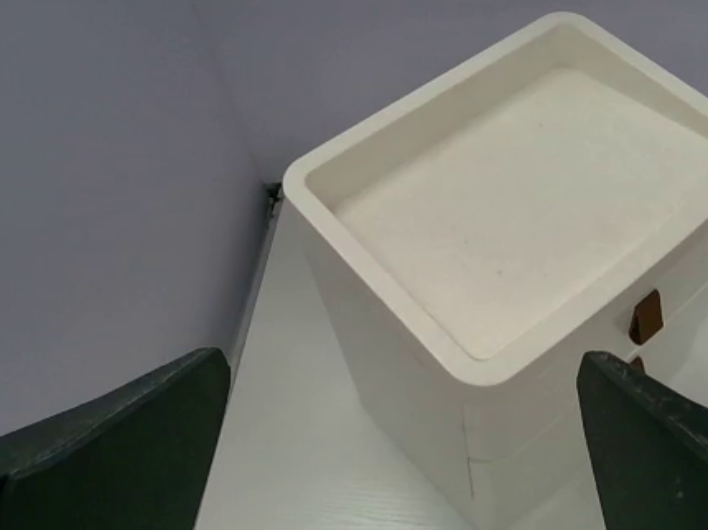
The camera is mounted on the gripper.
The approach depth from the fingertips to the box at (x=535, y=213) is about 8.4 inches.
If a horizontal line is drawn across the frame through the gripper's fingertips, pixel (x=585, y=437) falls below it.
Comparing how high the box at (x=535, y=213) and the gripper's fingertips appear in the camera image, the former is higher.
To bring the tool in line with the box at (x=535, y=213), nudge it right.
